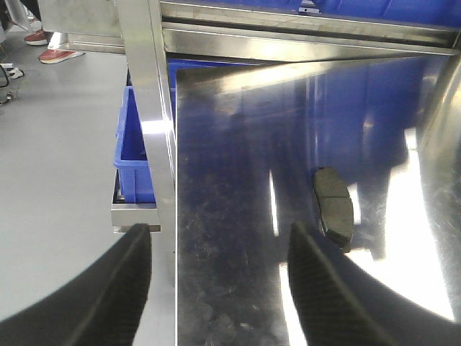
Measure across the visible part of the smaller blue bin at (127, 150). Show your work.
Physical size ≈ 27.1 cm
Edges: (120, 110), (138, 202)
Size in pixels = √((138 - 120)² + (202 - 110)²) = 94 px
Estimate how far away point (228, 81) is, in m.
0.587
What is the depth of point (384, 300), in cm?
7.2
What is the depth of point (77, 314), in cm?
6.7
